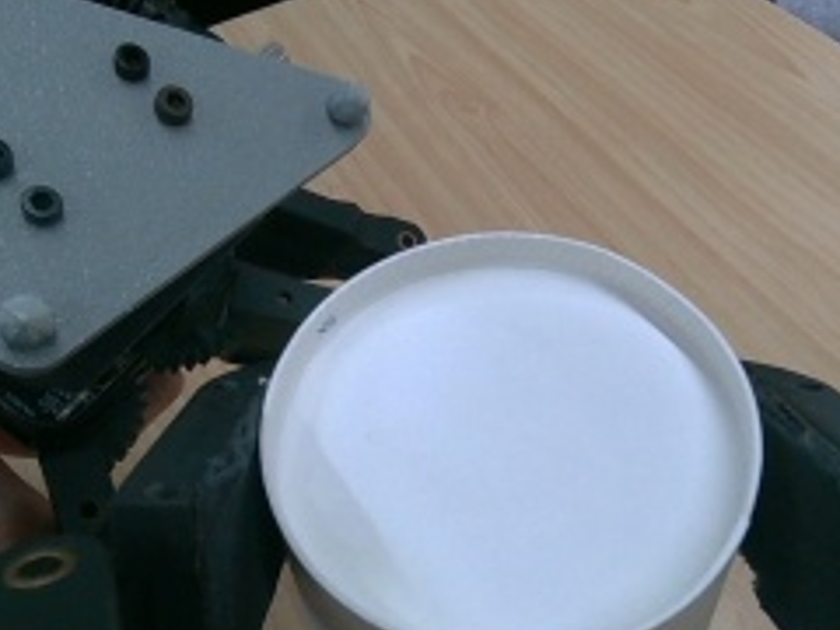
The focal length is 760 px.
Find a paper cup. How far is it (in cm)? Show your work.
Position in the image: (509, 428)
Endpoints: (278, 511), (747, 511)
Size in pixels = 747 - 278 = 469 px
Physical size ≈ 4.7 cm
Distance = focal length × physical size / size in pixels = 760 × 4.7 / 469 = 7.6 cm
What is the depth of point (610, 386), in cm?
8.4
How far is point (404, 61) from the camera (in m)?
0.44
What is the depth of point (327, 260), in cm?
17.3
